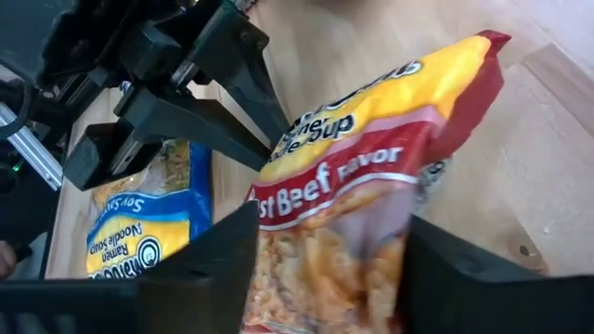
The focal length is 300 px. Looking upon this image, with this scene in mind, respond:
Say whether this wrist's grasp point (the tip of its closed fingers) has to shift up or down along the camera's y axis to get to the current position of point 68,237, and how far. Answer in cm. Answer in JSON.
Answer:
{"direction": "down", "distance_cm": 6.4}

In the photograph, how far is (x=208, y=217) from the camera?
0.200 meters

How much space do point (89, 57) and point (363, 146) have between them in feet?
0.427

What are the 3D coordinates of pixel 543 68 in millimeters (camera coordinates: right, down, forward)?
(96, -37, 116)

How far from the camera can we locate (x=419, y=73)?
0.300 feet

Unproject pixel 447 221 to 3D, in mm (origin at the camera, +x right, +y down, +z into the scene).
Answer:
(61, 22, 120)

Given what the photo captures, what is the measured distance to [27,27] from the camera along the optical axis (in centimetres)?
10.4

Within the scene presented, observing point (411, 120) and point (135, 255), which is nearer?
point (411, 120)

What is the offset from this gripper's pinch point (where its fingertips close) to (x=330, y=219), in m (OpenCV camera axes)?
(0.000, -0.002, -0.018)

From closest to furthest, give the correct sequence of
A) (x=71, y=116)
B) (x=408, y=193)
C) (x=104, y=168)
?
1. (x=408, y=193)
2. (x=104, y=168)
3. (x=71, y=116)

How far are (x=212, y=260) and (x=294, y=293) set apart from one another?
4.0 centimetres

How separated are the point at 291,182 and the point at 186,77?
0.311ft

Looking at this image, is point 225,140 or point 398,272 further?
point 225,140

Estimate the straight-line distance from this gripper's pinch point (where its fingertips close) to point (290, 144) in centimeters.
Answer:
3.2

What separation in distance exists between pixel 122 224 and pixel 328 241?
176 millimetres

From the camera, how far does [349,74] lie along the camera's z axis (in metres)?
0.171

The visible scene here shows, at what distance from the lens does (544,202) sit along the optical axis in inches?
4.09

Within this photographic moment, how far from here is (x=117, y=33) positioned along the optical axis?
0.140m

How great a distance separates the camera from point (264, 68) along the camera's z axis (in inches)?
6.89

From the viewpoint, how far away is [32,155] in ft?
1.354

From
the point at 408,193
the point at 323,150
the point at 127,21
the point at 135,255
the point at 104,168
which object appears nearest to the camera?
the point at 408,193

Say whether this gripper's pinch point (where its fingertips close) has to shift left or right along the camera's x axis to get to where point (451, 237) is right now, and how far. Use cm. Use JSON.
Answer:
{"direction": "right", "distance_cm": 2.9}

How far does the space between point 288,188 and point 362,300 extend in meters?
0.043

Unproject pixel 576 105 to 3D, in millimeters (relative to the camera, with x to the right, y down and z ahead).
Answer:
(100, -21, 106)

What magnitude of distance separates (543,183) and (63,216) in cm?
46.6

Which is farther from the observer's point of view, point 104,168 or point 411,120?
point 104,168

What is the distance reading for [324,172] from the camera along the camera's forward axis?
0.323ft
